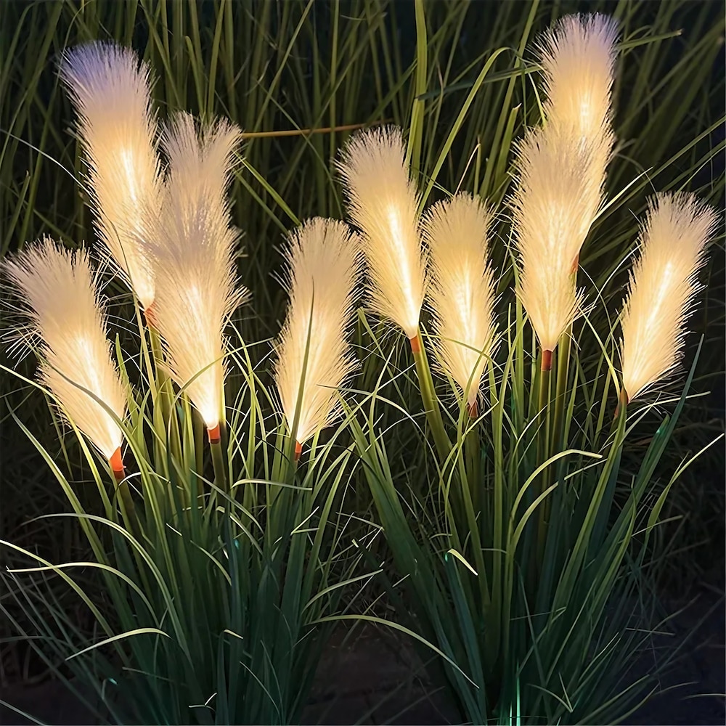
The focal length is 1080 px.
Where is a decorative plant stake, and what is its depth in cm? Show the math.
Position in the image: (197, 264)
Edge pixels: (186, 113), (218, 476)
Span in pixels = √((218 - 186)² + (476 - 113)²) = 364 px
Actual span ≈ 28.8 cm
Distance = focal length · actual span / span in pixels = 1080 · 28.8 / 364 = 85.5 cm
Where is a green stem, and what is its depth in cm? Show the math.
Position in the image: (543, 455)
Edge pixels: (534, 579), (545, 351)
Span in pixels = √((545 - 534)² + (579 - 351)²) = 228 px
Actual span ≈ 19.8 cm
Distance = focal length · actual span / span in pixels = 1080 · 19.8 / 228 = 93.8 cm
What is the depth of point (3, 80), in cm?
102.2
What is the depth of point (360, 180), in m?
0.89
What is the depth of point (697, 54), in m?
1.10
